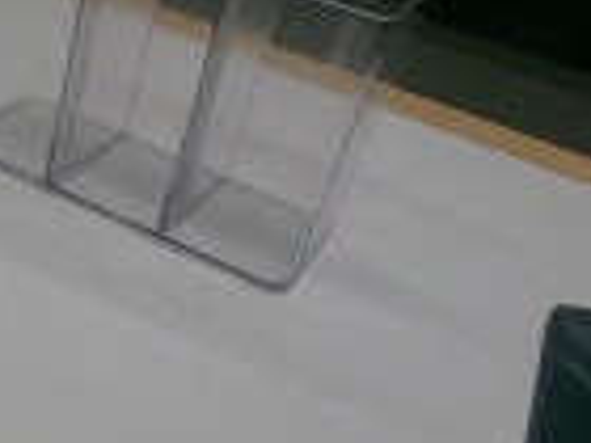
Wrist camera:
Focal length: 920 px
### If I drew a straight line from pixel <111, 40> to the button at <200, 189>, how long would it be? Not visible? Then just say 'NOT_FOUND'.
NOT_FOUND

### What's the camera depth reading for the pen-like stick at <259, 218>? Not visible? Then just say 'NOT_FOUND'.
NOT_FOUND

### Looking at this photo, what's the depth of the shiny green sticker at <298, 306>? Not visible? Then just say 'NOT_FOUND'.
NOT_FOUND

